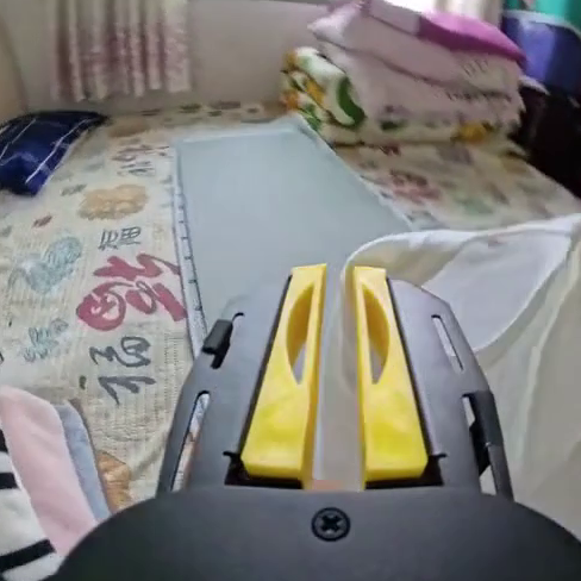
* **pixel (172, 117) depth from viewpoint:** 1.662 m
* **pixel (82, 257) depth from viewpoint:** 0.755 m
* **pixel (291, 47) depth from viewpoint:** 1.648 m
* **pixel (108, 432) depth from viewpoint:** 0.479 m
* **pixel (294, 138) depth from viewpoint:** 1.366 m
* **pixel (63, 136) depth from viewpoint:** 1.264 m
